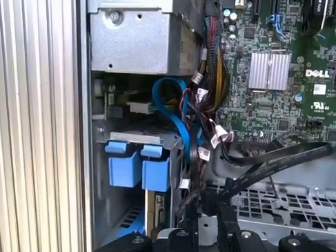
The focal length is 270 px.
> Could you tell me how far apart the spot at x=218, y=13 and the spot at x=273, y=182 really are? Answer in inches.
8.1in
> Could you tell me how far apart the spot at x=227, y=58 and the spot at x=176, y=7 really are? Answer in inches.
5.5in
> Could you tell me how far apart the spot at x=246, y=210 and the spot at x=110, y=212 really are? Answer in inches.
5.8in
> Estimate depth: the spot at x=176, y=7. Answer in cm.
20.1cm
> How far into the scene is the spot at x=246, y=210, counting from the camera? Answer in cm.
29.7cm
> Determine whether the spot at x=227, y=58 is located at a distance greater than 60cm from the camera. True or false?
false
